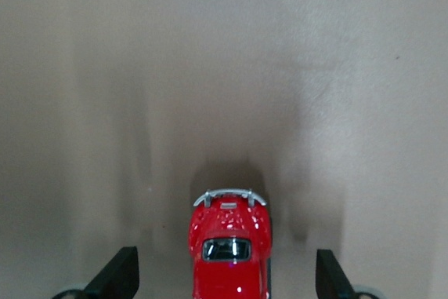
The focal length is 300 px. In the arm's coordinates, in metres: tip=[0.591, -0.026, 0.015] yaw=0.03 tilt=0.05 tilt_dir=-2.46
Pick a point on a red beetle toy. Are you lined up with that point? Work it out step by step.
Red beetle toy: pixel (230, 271)
Spot straight below the gripper: (230, 256)
Offset right in the picture: about 0.003 m
Offset up in the picture: about 0.004 m
Picture right, in the arm's axes = (cos(yaw), sin(yaw)) = (cos(0.03), sin(0.03)) = (1.000, 0.030)
Picture up, in the arm's axes = (-sin(yaw), cos(yaw)) = (-0.030, 1.000)
Move = offset right * picture right + offset up * picture up = 0.003 * (1.000, 0.030) + 0.004 * (-0.030, 1.000) = (0.003, 0.004) m
Goal = tip + move = (0.591, -0.026) + (0.003, 0.004) = (0.594, -0.022) m
Length of the move = sqrt(0.003^2 + 0.004^2) = 0.005 m
Lined up (within 0.02 m)? 0.005 < 0.02, so yes
